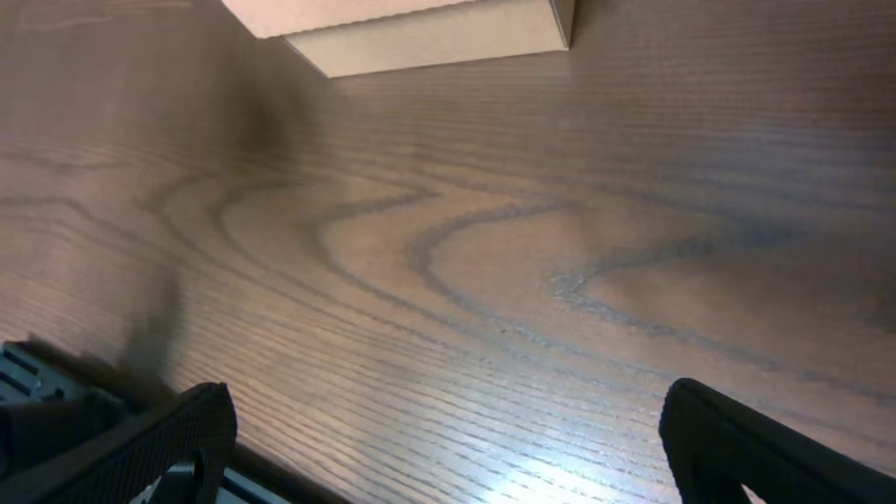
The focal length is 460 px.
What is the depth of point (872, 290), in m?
0.192
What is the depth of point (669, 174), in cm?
23.8
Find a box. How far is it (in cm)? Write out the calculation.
Position in the image: (356, 35)
Endpoints: (284, 38), (569, 38)
Span in pixels = 569 − 284 = 285 px
Real span ≈ 18.8 cm
Depth = focal length × real span / span in pixels = 460 × 18.8 / 285 = 30.3 cm
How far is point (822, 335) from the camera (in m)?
0.197
